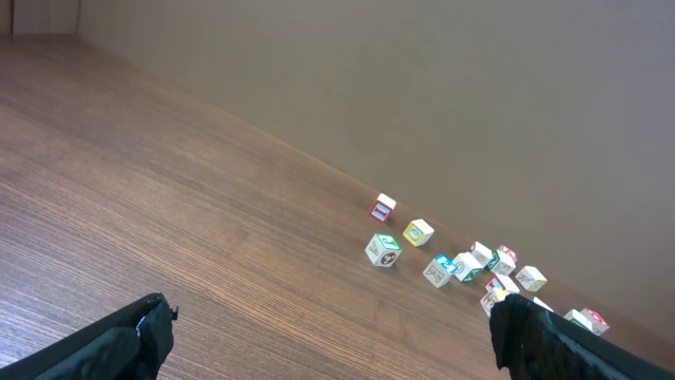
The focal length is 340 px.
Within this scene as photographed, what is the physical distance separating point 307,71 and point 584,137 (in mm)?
465

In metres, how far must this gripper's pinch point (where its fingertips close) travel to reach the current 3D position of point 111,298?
0.23

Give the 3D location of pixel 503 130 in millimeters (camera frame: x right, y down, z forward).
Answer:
(273, -100, 562)

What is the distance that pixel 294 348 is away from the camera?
28.7 cm

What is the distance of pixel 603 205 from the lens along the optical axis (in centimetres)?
58.8

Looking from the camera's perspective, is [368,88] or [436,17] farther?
[368,88]

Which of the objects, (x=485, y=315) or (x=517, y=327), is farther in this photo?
(x=485, y=315)

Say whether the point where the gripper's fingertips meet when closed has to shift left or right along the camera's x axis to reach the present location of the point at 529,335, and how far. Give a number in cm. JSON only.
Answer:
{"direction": "right", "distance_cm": 4.8}

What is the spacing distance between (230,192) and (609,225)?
2.108 ft

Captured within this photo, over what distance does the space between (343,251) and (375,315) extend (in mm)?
94

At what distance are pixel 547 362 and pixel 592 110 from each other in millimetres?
592

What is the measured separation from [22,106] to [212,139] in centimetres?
21.2

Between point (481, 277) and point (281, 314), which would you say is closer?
point (281, 314)

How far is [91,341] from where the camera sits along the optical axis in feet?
0.22

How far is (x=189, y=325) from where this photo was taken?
261 mm

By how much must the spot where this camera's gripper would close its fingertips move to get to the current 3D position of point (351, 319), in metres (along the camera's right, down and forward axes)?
(0.015, 0.095, 0.248)

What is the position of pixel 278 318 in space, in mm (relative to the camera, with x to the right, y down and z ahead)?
(-53, 114, 304)

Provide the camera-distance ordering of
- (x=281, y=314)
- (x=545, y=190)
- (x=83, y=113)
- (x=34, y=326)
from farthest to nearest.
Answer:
(x=545, y=190) > (x=83, y=113) > (x=281, y=314) > (x=34, y=326)

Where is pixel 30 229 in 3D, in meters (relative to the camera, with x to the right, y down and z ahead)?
(-0.241, 0.030, 0.265)

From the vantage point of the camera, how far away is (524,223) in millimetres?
625

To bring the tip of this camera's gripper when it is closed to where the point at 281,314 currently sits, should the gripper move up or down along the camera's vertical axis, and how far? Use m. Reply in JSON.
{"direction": "down", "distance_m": 0.078}

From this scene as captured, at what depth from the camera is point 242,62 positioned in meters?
0.58

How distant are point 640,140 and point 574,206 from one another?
13.8cm

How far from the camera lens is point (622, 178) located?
56.4cm

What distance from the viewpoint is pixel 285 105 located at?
60.3 centimetres

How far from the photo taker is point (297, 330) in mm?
303

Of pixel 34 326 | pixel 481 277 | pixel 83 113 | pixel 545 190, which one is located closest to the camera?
pixel 34 326
